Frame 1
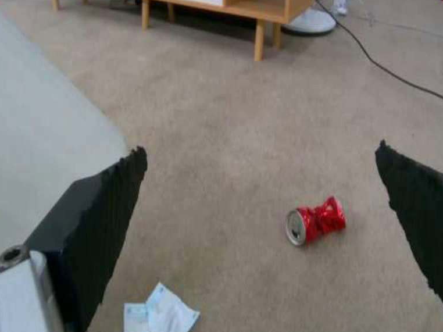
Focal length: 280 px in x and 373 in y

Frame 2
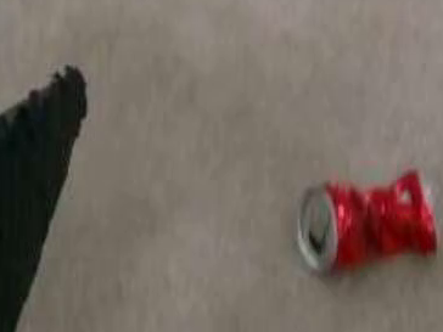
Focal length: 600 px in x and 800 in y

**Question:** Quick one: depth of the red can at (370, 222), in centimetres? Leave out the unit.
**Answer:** 50.1

